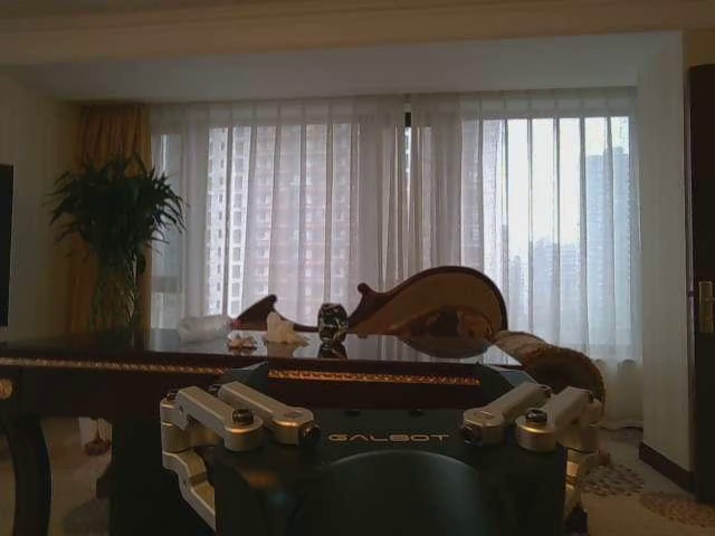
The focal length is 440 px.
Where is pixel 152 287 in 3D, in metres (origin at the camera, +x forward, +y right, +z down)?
(3.345, -1.544, 0.126)

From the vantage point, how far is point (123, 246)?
2.56 metres

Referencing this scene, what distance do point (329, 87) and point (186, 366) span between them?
247.7 cm

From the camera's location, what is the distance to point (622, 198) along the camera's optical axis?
2.95 metres

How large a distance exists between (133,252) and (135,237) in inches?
3.83

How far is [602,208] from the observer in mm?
2956

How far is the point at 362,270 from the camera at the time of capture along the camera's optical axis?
314.4 centimetres

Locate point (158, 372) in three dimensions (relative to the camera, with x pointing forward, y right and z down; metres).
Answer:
(0.872, -0.392, 0.204)

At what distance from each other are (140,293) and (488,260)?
2.54 meters

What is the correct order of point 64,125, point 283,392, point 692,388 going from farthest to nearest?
point 64,125 > point 692,388 > point 283,392

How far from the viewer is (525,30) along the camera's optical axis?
7.169 ft

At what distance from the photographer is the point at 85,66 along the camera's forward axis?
8.438 feet

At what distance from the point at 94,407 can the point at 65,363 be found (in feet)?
0.36

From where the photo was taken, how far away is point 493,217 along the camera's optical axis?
3.06m

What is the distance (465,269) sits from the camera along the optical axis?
8.087 ft

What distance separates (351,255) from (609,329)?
71.56 inches

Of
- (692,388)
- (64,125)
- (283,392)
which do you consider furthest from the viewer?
(64,125)

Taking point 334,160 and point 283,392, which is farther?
point 334,160

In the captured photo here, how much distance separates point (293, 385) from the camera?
87.2cm

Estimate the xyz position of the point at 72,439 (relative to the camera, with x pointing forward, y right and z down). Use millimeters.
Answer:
(2614, -1702, 1020)

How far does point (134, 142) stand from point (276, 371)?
9.850 feet

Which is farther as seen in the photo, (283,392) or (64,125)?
(64,125)
